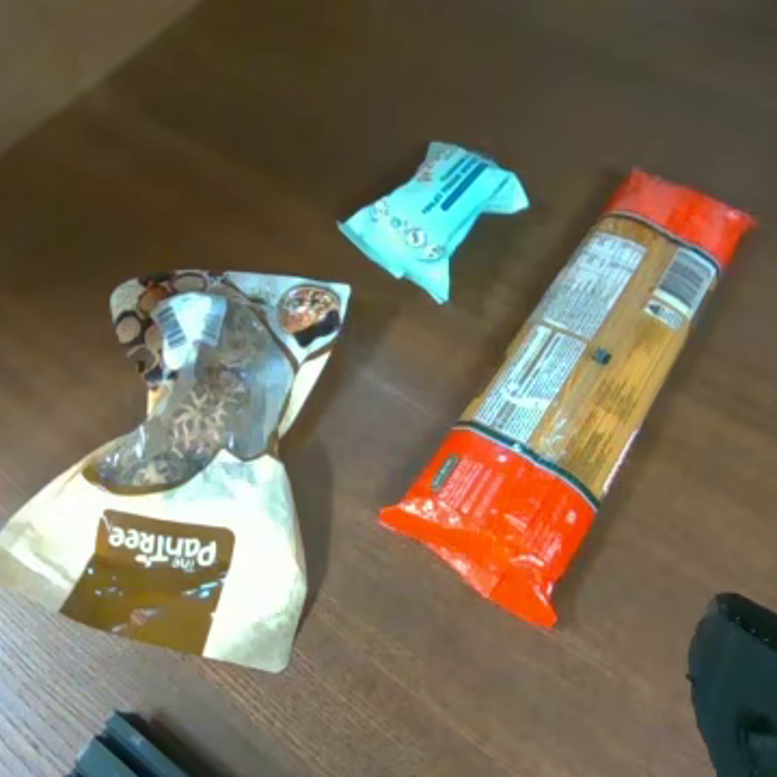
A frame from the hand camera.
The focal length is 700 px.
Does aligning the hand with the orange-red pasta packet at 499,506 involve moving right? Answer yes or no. Yes
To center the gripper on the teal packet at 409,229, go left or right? Going by the photo, right.
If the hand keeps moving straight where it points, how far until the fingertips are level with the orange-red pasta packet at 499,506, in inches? It's 8.5 in.
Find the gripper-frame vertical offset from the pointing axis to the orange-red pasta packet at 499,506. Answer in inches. It's 5.2 in down in the gripper's frame.
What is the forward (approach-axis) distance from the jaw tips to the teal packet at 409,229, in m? 0.353 m forward.
